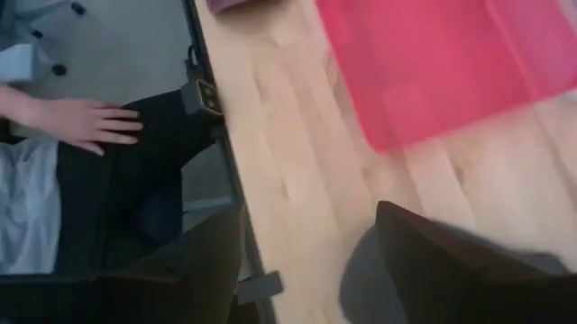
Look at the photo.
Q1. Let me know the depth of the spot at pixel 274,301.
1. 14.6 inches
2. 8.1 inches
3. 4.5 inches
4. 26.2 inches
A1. 1

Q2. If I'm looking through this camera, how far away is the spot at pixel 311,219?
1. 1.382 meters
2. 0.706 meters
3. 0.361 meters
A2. 3

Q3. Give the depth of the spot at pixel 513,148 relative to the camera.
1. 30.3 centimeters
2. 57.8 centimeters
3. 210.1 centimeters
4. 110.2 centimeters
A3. 1

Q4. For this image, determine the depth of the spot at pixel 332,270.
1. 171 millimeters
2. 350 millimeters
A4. 2

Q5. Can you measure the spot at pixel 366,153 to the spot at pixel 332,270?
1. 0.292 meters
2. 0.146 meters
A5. 2

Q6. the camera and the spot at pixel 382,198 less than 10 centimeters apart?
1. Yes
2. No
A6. 2

